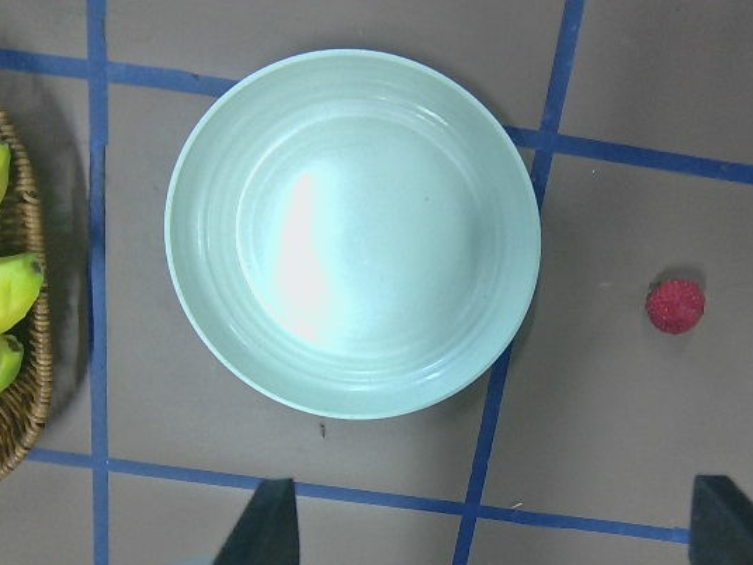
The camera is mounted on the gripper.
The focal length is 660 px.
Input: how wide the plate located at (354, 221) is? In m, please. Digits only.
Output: 0.197
